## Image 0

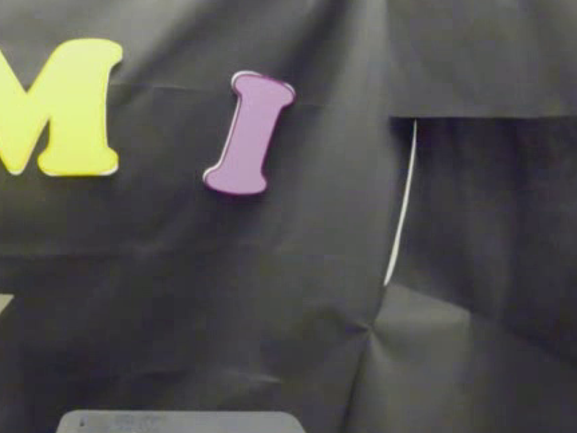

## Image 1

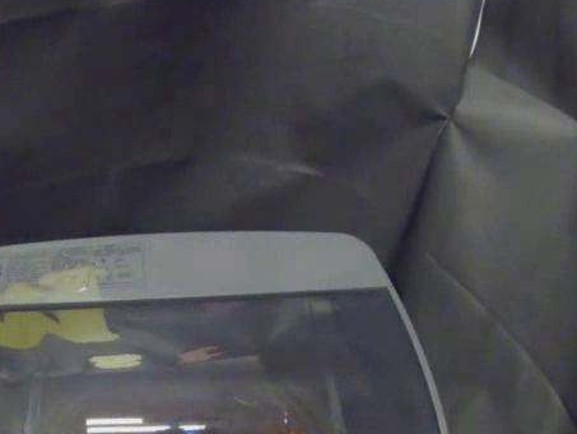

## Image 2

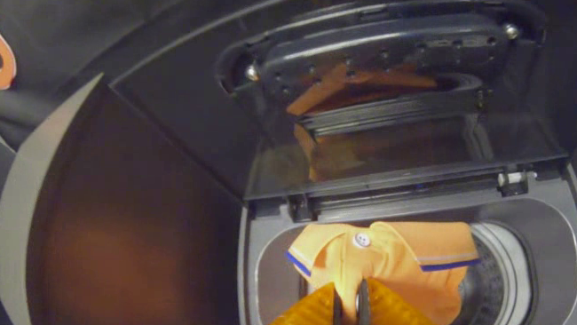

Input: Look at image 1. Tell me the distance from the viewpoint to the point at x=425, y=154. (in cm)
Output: 66.2 cm
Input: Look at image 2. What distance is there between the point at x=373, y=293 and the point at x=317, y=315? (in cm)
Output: 3.0 cm
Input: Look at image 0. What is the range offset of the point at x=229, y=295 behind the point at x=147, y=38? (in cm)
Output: 14.6 cm
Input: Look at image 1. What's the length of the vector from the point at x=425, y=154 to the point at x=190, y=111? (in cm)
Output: 37.6 cm
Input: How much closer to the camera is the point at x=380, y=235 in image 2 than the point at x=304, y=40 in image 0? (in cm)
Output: 68.9 cm
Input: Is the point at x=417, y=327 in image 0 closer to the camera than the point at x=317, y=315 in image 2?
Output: Nope
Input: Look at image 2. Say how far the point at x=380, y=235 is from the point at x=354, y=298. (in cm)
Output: 4.2 cm
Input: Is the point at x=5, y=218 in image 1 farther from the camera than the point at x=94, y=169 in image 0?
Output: Nope
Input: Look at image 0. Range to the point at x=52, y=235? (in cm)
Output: 72.3 cm
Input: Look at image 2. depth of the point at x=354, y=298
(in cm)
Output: 12.1 cm
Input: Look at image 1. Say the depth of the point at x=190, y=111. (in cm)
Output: 59.8 cm
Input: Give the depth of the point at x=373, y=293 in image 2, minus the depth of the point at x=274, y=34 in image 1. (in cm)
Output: -43.4 cm
